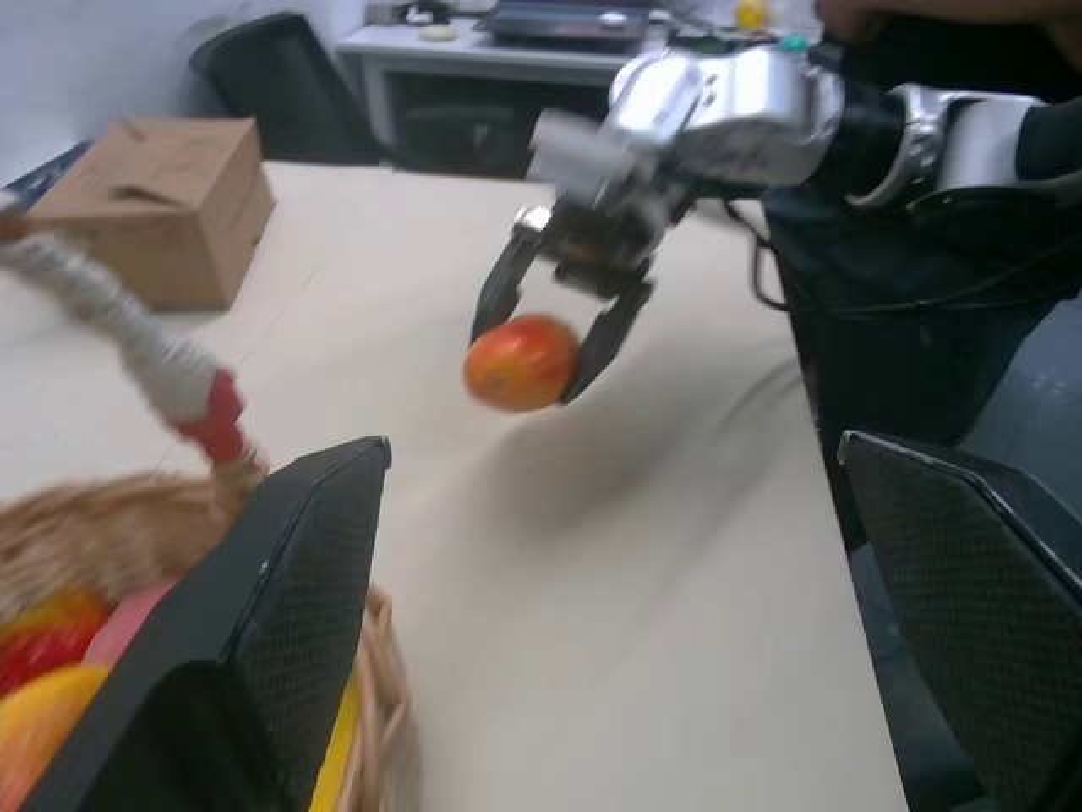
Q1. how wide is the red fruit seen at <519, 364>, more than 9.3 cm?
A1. no

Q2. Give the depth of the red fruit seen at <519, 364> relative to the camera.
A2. Around 0.348 m.

